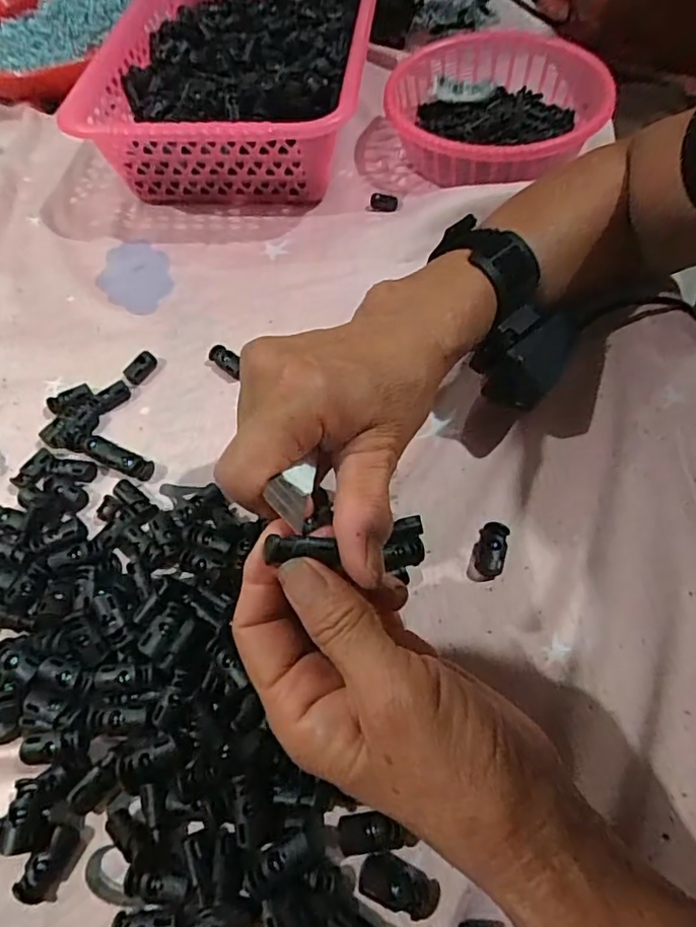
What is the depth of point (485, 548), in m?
0.293
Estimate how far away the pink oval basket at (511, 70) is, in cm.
47.9
